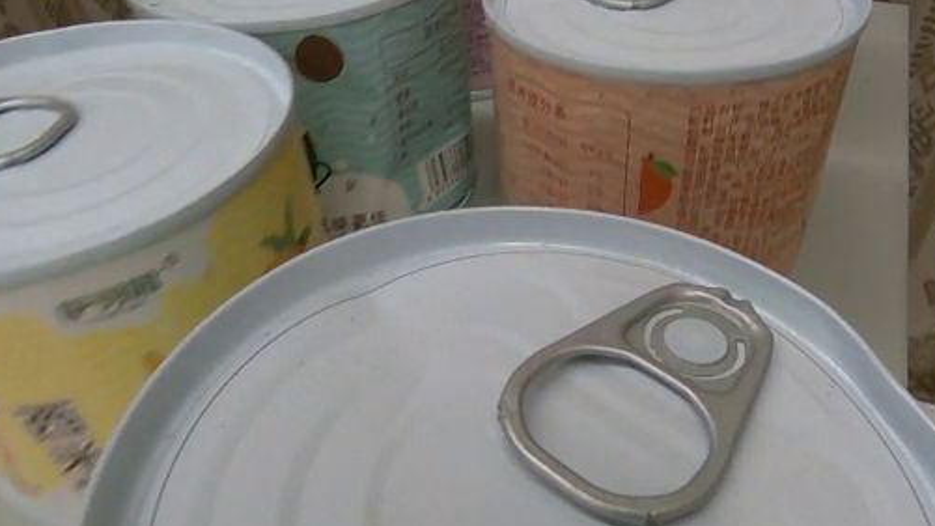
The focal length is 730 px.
1. First claim: the peach can @ (674, 60) is closer to the camera than the silvery pull-tab lid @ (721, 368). Second claim: the silvery pull-tab lid is closer to the camera than the peach can @ (674, 60). Which should be accepted, the second claim or the first claim?
The second claim
2. To correct an aim that landed on the yellow can @ (114, 178) when the peach can @ (674, 60) was the target, which way in the image should it move, left or right?
Right
3. Suppose a toy car drives from the yellow can @ (114, 178) straight to the photo's right side. Does it have to cross the middle of the photo?
Yes
4. Which side of the frame should the arm head for if it wants to avoid the silvery pull-tab lid: left or right?
Left
5. Ranking the objects by how close they appear to the image's bottom edge, closest first, does the silvery pull-tab lid rank above the peach can @ (674, 60)?
Yes
6. In pixel coordinates where y counts downward from the top row, which of the silvery pull-tab lid or the peach can @ (674, 60) has the larger y value?
The silvery pull-tab lid
